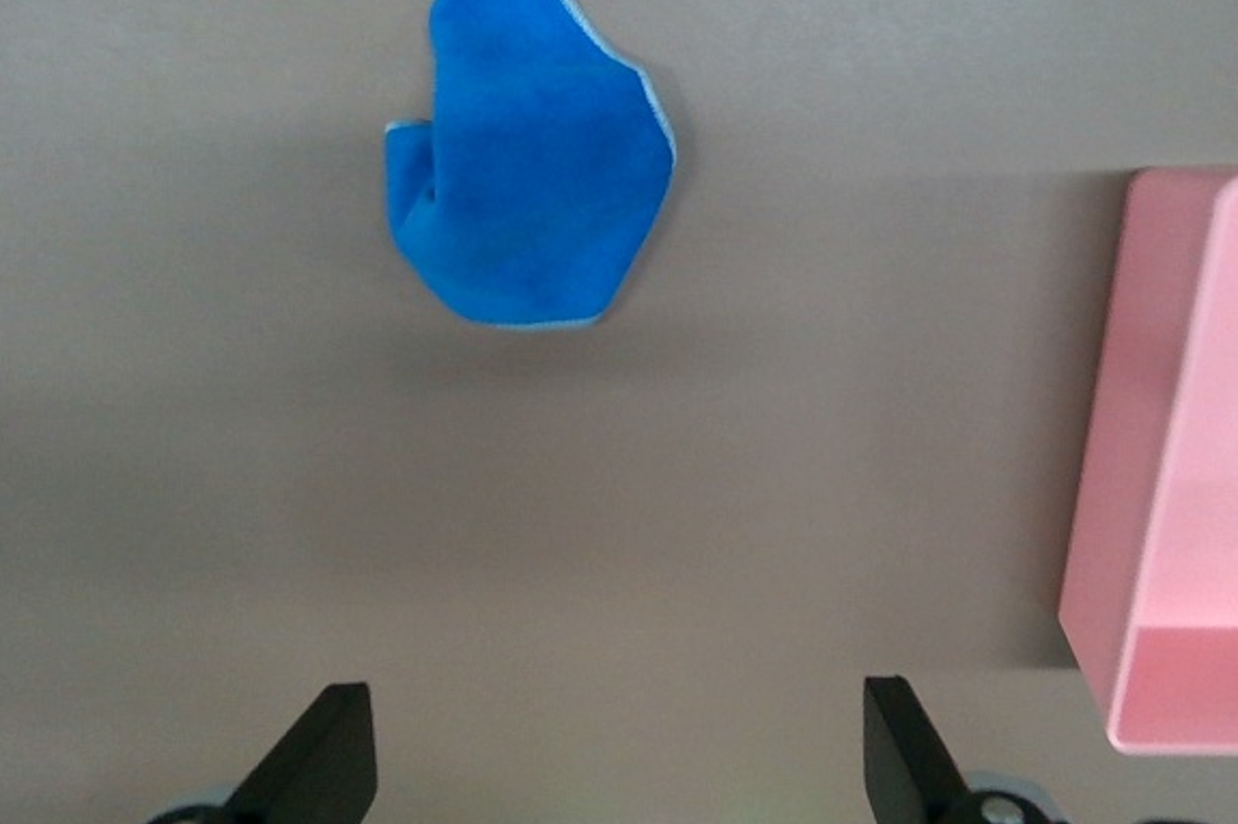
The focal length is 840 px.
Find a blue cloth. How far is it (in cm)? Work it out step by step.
Location: (526, 196)
Endpoints: (400, 248), (626, 62)
Span in pixels = √((626 − 400)² + (248 − 62)²) = 293 px
True span ≈ 15.4 cm
Depth = focal length × true span ÷ span in pixels = 840 × 15.4 ÷ 293 = 44.2 cm
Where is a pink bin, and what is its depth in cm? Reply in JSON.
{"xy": [1211, 609], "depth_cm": 54.7}
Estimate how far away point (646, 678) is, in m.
0.584
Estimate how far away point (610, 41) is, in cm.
43.5
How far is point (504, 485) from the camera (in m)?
0.531
